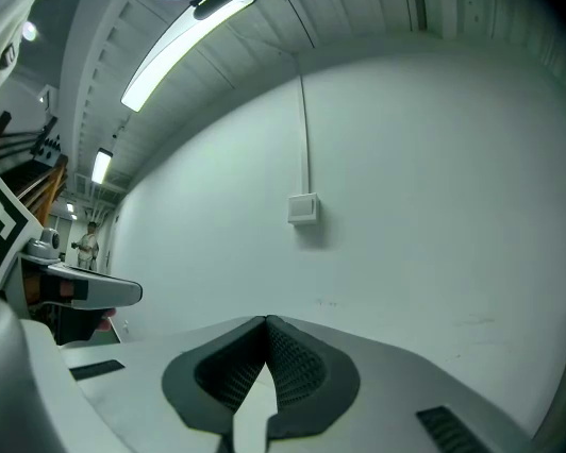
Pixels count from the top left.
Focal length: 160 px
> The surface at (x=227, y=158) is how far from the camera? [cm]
~84.5 cm
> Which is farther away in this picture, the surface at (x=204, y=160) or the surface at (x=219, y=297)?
the surface at (x=204, y=160)
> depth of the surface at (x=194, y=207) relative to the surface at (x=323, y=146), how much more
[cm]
~28.2 cm
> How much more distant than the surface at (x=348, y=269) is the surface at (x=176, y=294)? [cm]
~31.4 cm
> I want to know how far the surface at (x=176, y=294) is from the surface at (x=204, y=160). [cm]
~87.2 cm
